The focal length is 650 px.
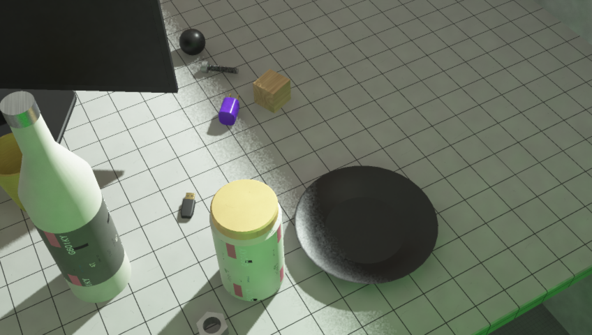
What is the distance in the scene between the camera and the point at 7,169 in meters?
0.863

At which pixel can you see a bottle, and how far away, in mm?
(66, 206), 649 mm

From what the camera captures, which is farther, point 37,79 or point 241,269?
point 37,79

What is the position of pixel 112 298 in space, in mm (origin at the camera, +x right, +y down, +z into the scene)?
(-223, 159, 793)

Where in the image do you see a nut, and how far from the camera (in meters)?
[212,319], 0.763 meters

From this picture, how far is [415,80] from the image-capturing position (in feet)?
3.373

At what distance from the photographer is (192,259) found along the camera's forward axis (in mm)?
826

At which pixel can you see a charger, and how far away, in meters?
(229, 110), 0.954 meters

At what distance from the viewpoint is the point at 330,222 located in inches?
33.59

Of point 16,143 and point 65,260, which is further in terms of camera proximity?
point 16,143

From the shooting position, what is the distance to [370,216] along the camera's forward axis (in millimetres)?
859

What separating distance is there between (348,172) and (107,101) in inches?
15.66

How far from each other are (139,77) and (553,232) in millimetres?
579

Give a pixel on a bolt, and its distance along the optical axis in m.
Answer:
(217, 68), 1.036 m

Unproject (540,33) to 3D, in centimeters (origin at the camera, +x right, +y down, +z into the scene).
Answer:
(41.0, -22.4, 109.5)

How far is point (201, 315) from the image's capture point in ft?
2.549

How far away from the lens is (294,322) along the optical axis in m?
0.769

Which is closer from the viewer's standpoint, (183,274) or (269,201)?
(269,201)

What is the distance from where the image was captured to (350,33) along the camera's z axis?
3.626ft

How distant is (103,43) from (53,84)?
0.381 ft

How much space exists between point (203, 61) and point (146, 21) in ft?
0.783
